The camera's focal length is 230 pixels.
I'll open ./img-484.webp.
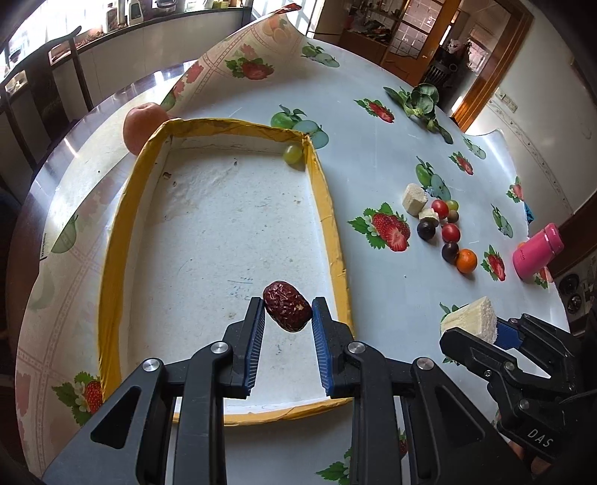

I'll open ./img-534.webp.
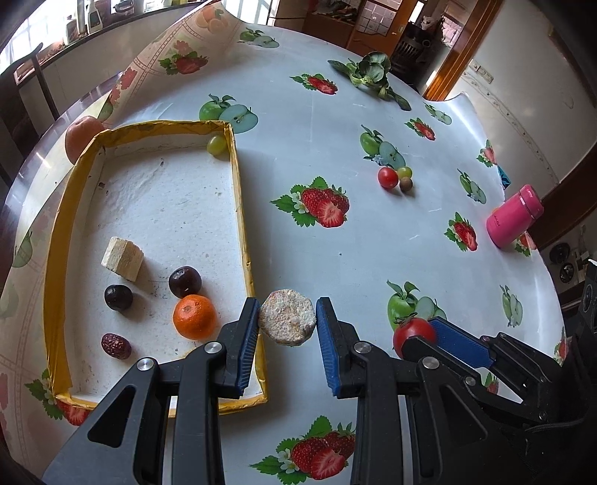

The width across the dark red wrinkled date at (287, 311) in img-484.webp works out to 2.0 centimetres.
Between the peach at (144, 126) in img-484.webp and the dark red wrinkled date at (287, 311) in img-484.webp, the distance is 26.9 centimetres.
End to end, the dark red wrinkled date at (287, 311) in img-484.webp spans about 2.9 centimetres.
